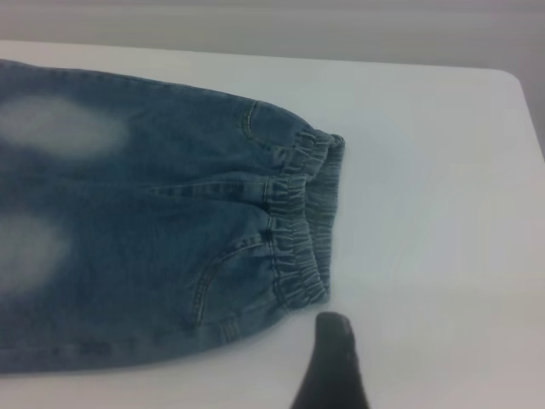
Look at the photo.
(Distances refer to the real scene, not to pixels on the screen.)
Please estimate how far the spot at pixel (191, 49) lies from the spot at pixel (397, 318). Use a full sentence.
The direct distance between the spot at pixel (191, 49) and the spot at pixel (397, 318) works out to 532 mm.

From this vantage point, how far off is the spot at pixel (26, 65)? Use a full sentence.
Relative to the camera, the spot at pixel (26, 65) sits at a depth of 698 mm.

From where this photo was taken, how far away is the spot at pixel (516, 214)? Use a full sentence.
The picture puts the spot at pixel (516, 214) at a depth of 551 mm.

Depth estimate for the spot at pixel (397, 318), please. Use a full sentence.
The camera sees the spot at pixel (397, 318) at a depth of 467 mm.

